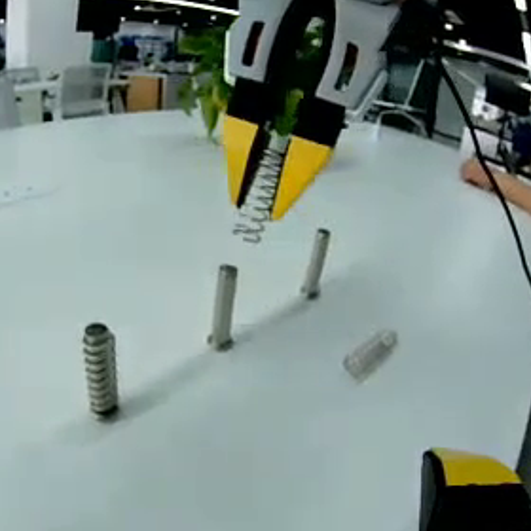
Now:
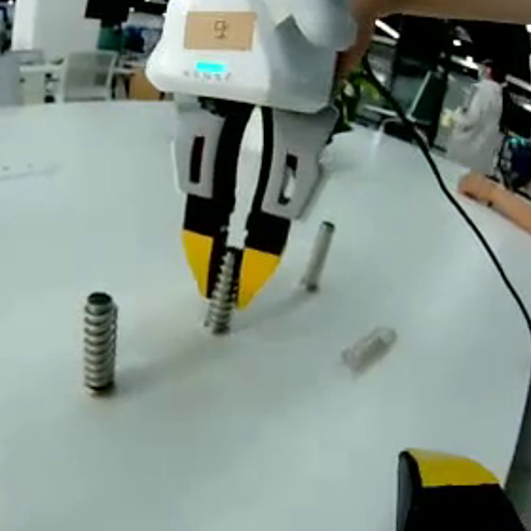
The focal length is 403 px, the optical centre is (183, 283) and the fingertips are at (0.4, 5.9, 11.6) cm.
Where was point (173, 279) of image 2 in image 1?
[173, 297]
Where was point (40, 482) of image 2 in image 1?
[49, 506]
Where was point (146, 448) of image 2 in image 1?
[152, 468]
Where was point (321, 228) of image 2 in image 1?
[317, 235]
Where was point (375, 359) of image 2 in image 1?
[377, 363]
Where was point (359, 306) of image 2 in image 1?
[360, 309]
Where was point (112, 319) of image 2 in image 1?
[111, 348]
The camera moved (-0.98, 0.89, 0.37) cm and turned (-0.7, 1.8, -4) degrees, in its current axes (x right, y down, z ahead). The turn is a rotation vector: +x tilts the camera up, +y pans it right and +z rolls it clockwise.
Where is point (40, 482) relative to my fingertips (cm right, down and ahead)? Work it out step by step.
Match in image 1: (49, 506)
Lens distortion: too large to triangulate
Depth by eye ≈ 15.2 cm
Right of the camera ≈ -6.2 cm
Down from the camera ≈ 8.7 cm
From the fingertips = (right, down, depth) - fingertips = (-6.2, 8.7, 15.2) - (0.4, 5.9, 11.6) = (-6.6, 2.8, 3.6) cm
Between the fingers? no
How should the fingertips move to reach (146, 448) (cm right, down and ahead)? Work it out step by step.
Match in image 1: (152, 468)
Lens distortion: too large to triangulate
Depth by eye ≈ 17.8 cm
Right of the camera ≈ -1.7 cm
Down from the camera ≈ 7.8 cm
From the fingertips = (right, down, depth) - fingertips = (-1.7, 7.8, 17.8) - (0.4, 5.9, 11.6) = (-2.1, 1.9, 6.2) cm
Between the fingers? no
